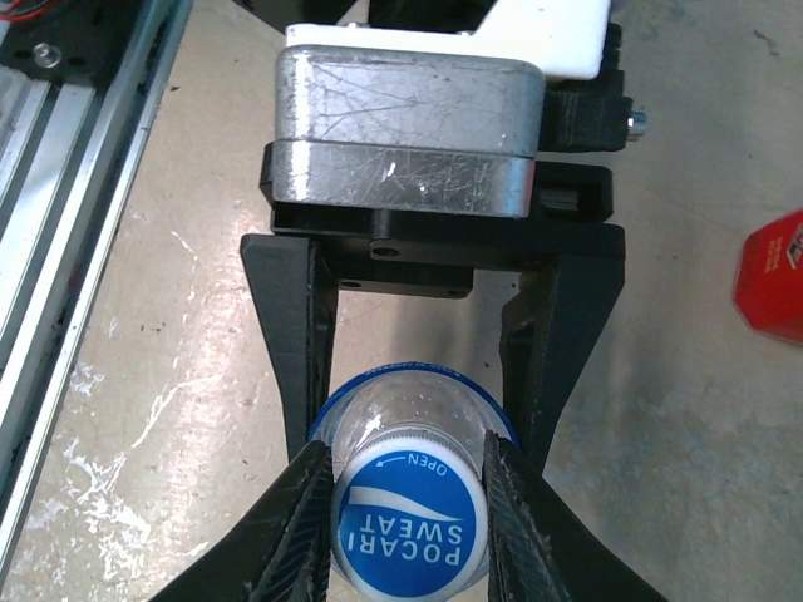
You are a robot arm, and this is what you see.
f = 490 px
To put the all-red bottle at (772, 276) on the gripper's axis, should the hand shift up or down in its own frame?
down
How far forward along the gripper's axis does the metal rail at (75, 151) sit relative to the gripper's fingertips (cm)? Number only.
23.0
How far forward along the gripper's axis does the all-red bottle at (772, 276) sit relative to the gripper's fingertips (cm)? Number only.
14.5
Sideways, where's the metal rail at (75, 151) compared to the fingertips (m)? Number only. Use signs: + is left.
0.202
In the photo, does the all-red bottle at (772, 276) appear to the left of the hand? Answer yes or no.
No.
